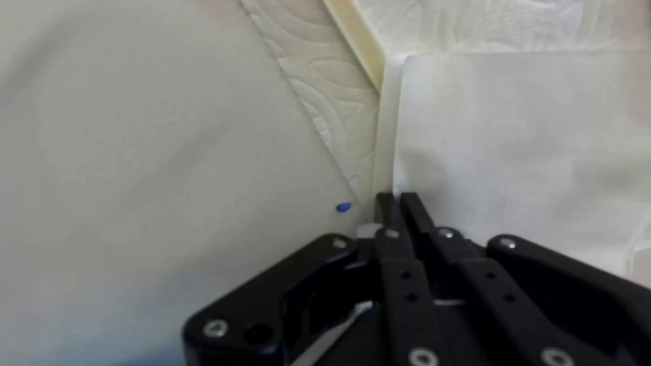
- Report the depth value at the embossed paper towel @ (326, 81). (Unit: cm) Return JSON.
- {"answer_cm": 14.9}
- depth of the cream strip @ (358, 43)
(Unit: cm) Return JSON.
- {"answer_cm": 14.3}
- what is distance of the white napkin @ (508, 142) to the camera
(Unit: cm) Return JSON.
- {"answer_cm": 16.1}
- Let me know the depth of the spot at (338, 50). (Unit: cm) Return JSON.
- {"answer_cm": 14.4}
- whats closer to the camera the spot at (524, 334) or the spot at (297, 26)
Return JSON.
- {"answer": "spot at (524, 334)"}
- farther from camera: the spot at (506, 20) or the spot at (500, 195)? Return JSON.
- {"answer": "spot at (500, 195)"}
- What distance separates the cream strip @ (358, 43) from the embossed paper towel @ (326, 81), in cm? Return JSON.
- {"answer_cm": 1.9}
